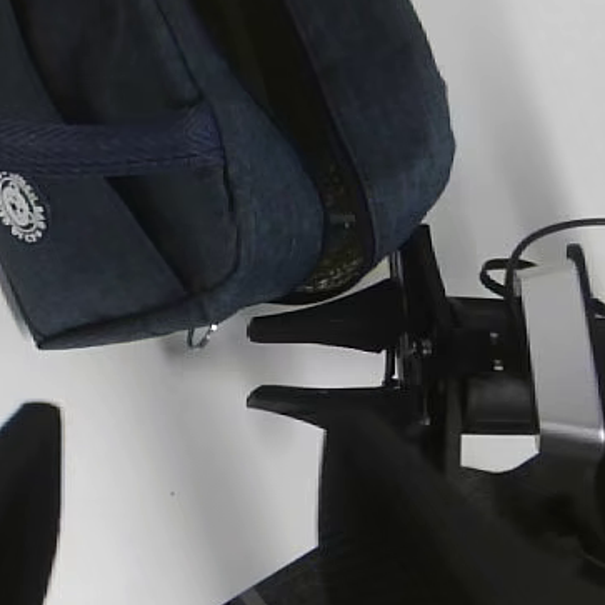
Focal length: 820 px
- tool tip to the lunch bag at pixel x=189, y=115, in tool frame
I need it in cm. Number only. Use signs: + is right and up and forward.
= -0.1, 2.7, 14.0
